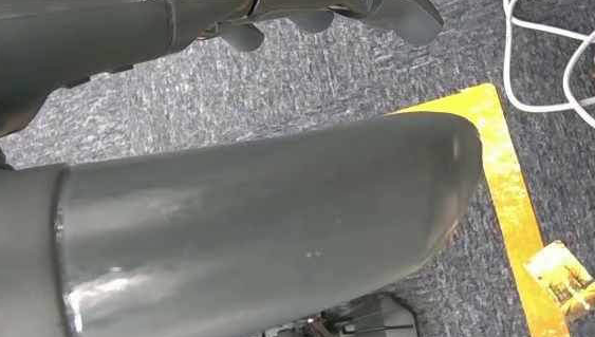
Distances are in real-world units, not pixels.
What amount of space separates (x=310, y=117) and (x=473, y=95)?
0.851 ft

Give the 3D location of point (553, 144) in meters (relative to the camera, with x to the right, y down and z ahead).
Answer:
(0.339, -0.032, 0.596)

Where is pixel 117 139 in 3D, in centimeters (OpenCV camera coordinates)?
(-37.1, -6.0, 95.2)

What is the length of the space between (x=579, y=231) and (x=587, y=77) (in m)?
0.200

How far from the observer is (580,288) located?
0.573 meters

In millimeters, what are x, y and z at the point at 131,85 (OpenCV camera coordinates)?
(-343, -173, 948)

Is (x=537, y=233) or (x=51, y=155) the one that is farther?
(x=51, y=155)

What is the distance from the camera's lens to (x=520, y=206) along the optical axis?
2.002 feet

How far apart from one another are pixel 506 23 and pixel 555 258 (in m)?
0.326

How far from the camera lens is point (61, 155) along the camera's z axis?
1026 mm

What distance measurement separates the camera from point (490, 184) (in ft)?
2.066

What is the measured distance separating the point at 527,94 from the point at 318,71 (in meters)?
0.322

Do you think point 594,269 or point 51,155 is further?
point 51,155

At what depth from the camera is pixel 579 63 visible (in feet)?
1.916

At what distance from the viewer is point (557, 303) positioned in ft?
1.915

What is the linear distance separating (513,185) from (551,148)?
6.9 cm

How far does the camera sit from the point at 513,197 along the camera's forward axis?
24.21 inches

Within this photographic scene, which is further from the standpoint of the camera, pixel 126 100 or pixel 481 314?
pixel 126 100

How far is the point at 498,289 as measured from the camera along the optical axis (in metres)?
0.618

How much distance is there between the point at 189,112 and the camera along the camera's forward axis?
34.40 inches

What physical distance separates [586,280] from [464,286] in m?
0.149
